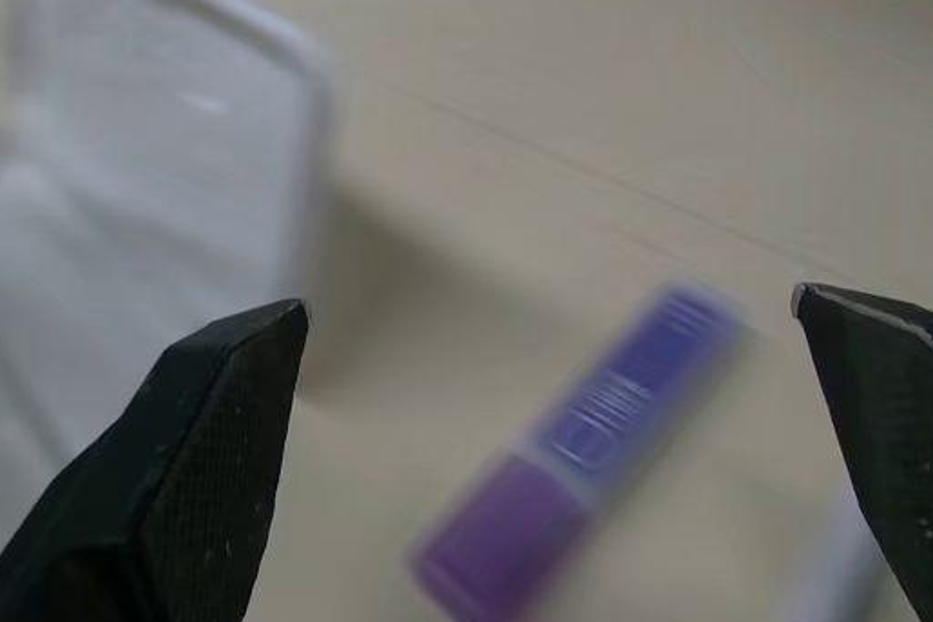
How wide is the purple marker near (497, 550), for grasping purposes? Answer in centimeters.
2.3 centimeters
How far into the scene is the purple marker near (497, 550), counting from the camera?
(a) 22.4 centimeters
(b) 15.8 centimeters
b
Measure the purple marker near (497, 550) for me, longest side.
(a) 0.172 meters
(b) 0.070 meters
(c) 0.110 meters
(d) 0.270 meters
c
